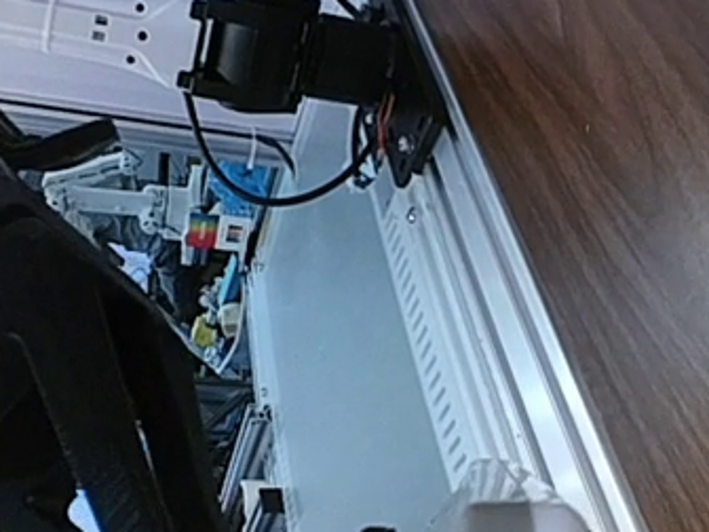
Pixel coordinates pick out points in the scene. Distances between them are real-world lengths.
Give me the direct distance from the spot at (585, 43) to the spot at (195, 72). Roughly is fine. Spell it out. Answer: twenty-five centimetres
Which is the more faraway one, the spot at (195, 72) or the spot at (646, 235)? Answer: the spot at (195, 72)
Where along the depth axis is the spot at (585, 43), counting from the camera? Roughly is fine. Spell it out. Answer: thirty centimetres
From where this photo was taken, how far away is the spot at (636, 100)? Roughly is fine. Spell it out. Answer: twenty-six centimetres
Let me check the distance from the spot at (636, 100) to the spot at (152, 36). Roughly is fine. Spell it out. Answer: thirty centimetres
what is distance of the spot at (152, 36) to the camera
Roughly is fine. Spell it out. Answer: forty-three centimetres
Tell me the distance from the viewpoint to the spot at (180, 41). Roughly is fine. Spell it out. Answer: forty-three centimetres
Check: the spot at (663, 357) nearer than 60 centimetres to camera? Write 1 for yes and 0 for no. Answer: 1
